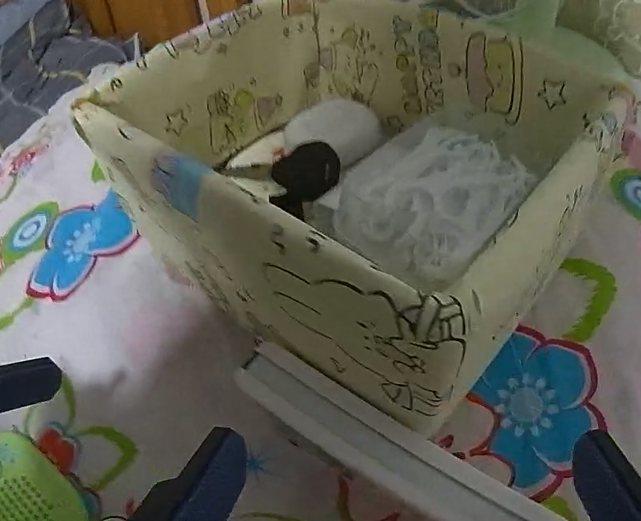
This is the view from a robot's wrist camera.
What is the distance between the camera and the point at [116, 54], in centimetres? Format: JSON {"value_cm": 86.9}
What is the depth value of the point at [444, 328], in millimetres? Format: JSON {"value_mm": 92}
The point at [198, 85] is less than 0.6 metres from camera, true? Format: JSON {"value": true}
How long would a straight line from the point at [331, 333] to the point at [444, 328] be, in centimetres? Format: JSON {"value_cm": 4.2}
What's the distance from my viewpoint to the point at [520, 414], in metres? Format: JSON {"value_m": 0.167}
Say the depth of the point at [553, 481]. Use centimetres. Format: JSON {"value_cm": 14.7}
